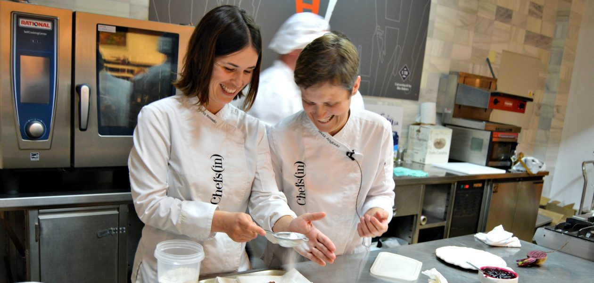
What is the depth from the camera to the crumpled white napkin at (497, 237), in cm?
201.0
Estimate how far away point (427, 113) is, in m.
4.188
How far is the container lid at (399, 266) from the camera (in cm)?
160.2
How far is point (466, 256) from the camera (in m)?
1.771
